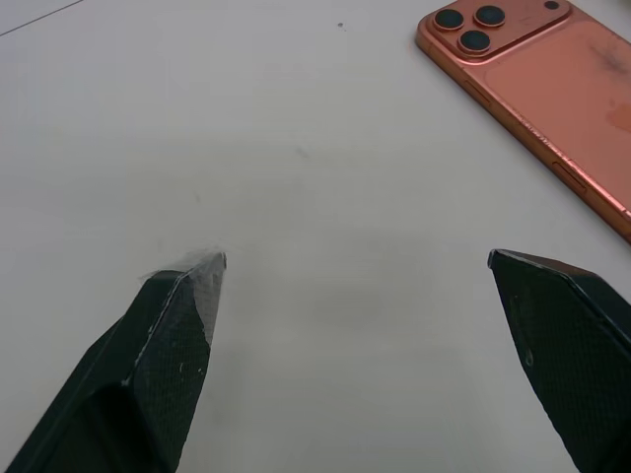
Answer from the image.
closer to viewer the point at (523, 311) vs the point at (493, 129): The point at (523, 311)
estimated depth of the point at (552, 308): 0.07m
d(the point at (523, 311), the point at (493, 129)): 0.12m
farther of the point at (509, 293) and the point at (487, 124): The point at (487, 124)
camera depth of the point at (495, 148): 0.17m
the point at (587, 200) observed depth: 0.15m
